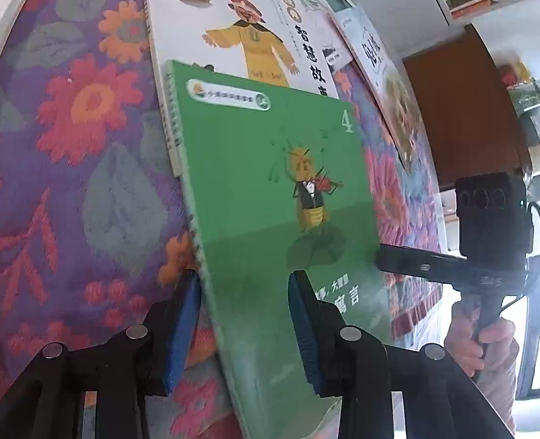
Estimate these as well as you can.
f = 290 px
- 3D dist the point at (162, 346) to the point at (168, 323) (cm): 1.0
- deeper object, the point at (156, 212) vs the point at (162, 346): point at (156, 212)
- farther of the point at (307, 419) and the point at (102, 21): point at (307, 419)
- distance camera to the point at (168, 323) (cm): 8.2
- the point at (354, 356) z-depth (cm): 7.3
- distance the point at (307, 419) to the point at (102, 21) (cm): 24.8
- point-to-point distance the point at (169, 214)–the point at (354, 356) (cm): 8.5
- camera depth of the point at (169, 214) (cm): 11.1
